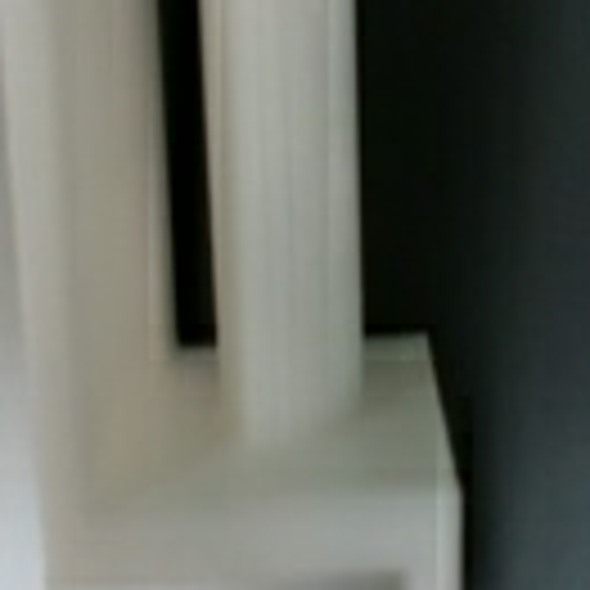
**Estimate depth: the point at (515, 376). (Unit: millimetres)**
86 mm

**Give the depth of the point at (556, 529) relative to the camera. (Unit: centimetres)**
8.8 cm

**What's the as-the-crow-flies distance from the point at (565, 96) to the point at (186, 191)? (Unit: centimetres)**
4.4 cm

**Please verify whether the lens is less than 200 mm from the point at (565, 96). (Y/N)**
Y

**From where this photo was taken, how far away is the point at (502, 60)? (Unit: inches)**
3.2 in

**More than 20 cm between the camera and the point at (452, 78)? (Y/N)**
N

